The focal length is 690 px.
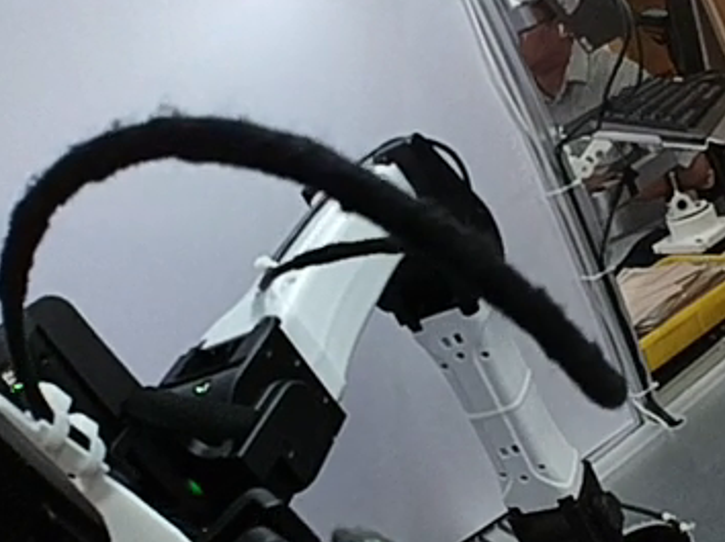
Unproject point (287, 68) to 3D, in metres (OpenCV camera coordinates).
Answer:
(-0.081, -0.215, 0.709)

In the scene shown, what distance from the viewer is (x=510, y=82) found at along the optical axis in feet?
2.57

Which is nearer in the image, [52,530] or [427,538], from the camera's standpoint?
[52,530]

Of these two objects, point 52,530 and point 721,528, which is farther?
point 721,528

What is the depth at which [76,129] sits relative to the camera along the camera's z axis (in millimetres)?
645

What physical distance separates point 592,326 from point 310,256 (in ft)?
1.87

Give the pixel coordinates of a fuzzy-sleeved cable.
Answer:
[308, 156]

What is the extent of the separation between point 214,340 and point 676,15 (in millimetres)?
3611

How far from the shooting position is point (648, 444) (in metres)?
0.78

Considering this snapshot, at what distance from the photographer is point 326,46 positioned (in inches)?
28.43

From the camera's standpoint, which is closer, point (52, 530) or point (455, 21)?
point (52, 530)

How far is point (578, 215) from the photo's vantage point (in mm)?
802

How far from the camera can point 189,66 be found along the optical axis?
67.9 cm

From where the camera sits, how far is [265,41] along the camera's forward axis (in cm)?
70.1

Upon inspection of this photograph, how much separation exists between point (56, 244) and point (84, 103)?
144 mm

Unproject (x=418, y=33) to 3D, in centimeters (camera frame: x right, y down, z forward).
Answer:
(6.1, -27.1, 75.4)

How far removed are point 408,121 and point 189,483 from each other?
0.58 metres

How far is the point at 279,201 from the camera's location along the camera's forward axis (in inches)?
27.89
